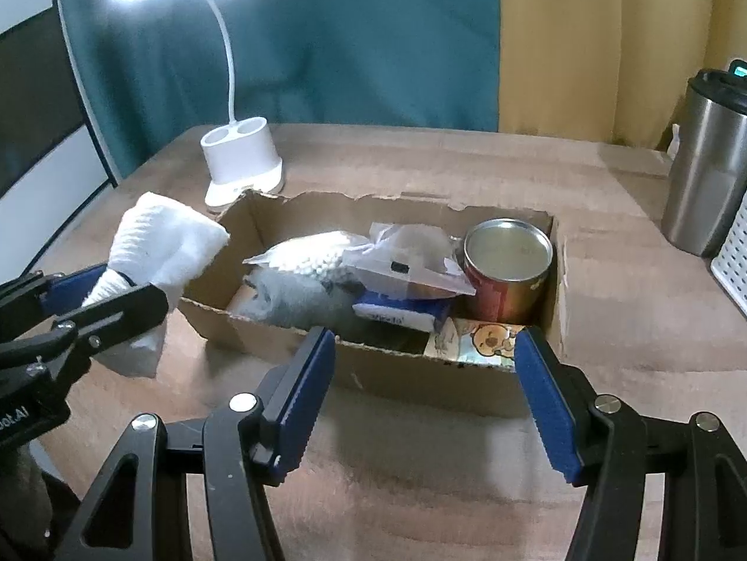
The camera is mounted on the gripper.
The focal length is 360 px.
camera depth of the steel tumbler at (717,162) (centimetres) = 22.4
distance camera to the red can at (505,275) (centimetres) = 20.2
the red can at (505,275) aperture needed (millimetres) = 52
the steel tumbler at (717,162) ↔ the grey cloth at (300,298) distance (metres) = 0.329
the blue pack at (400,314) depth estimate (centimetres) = 21.5
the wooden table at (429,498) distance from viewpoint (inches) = 6.5
